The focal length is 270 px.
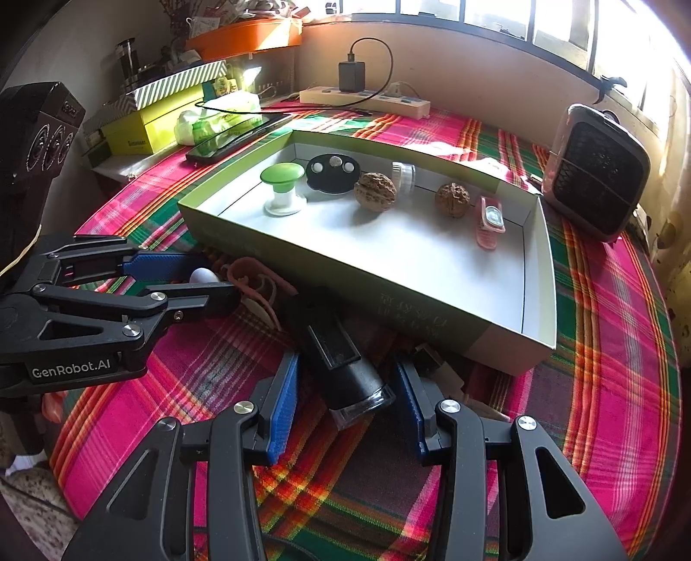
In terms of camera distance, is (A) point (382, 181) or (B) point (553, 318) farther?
(A) point (382, 181)

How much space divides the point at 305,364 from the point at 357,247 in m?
0.087

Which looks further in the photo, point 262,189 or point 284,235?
point 262,189

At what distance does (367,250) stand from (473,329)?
0.089 meters

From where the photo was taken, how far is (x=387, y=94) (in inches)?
15.24

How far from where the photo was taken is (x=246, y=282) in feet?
0.466

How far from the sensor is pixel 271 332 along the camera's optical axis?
139 millimetres

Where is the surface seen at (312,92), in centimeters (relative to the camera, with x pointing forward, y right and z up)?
(42.4, -6.2, 39.7)

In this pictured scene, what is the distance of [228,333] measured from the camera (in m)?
0.138

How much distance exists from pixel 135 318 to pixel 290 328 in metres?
0.072

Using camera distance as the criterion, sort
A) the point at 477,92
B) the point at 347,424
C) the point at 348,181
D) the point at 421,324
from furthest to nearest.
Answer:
the point at 477,92
the point at 348,181
the point at 421,324
the point at 347,424

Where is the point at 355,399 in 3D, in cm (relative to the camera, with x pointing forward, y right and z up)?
(9.7, 0.5, -4.3)

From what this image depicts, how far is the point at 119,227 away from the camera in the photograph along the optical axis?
21.1cm

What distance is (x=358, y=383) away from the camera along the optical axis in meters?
0.100

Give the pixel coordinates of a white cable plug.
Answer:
(436, 367)

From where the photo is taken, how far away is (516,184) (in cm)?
24.8

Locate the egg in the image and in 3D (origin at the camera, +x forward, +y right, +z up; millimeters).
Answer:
(202, 275), at (133, -78, 8)

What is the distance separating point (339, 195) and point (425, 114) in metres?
0.332

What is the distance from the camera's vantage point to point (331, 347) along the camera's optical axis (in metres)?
0.111
